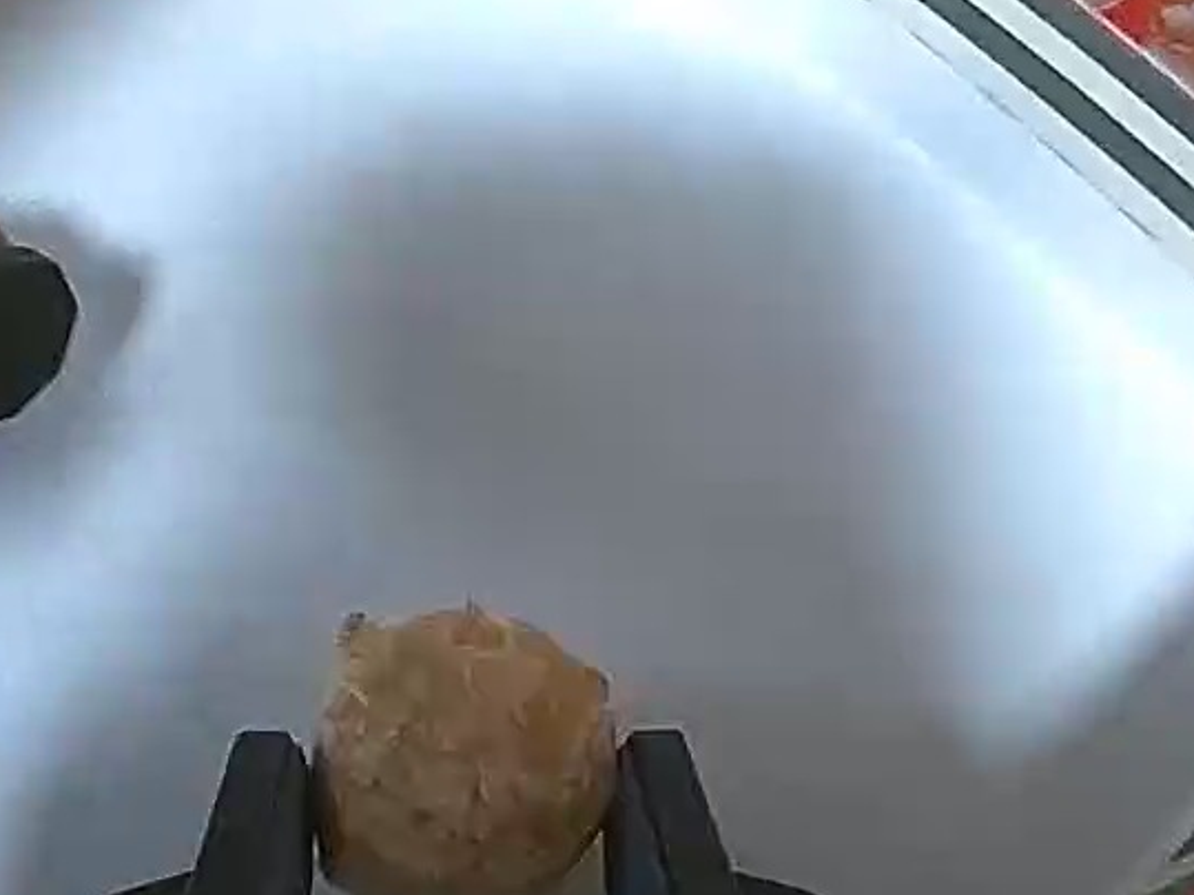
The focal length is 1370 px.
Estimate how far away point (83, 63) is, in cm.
19.1
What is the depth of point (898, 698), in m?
0.139
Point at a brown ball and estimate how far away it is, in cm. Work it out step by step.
Position in the image: (468, 772)
Opposite edges: (317, 770), (616, 770)
Size in the image = 616 - 317 = 299 px
Actual size ≈ 2.6 cm
Depth = focal length · actual size / size in the image = 1370 · 2.6 / 299 = 11.9 cm
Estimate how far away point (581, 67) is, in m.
0.187
